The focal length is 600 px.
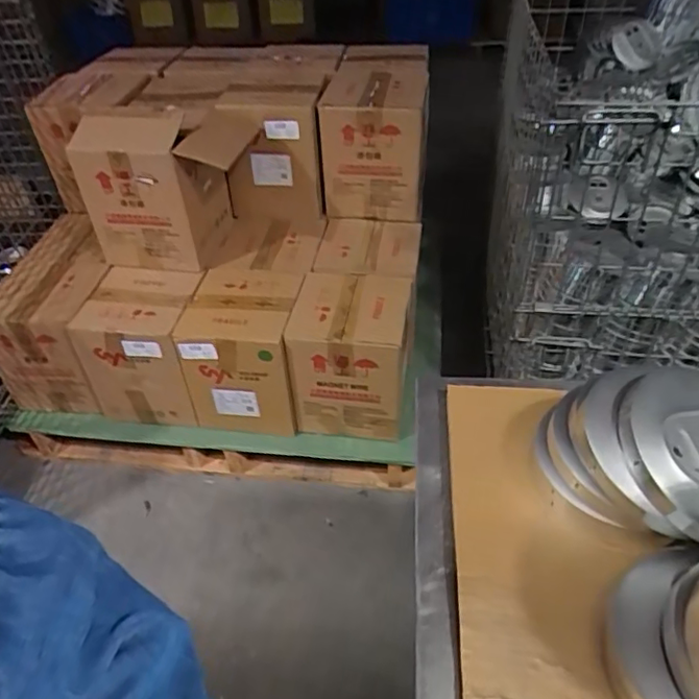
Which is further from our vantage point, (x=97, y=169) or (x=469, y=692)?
(x=97, y=169)

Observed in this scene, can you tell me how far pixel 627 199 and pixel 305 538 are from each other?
3.416ft

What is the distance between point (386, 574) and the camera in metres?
1.15

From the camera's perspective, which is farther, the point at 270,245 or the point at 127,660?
the point at 270,245

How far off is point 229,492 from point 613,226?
3.262ft

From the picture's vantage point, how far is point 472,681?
0.39m

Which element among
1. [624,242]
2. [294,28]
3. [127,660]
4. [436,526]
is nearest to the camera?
[127,660]

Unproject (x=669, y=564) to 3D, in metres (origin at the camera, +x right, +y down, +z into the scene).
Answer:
(0.214, 0.144, 0.402)

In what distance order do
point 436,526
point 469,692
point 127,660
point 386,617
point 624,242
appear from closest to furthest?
point 127,660 < point 469,692 < point 436,526 < point 386,617 < point 624,242

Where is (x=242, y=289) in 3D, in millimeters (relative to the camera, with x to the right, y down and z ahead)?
(-219, -123, 1229)

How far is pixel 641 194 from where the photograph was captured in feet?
4.55

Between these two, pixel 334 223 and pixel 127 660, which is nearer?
pixel 127 660

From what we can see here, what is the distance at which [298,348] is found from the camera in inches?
44.85

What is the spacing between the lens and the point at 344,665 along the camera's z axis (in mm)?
1060

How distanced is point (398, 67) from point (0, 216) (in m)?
1.14

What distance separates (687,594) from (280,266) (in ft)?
3.37

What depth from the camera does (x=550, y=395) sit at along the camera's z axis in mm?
556

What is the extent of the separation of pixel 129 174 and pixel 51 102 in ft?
1.11

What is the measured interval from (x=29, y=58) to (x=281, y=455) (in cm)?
106.9

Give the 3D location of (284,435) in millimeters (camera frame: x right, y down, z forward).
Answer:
(-139, 183, 1276)

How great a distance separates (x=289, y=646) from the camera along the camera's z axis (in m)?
1.09

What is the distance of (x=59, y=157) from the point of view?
1330 mm

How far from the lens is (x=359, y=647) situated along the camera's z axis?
1064 millimetres
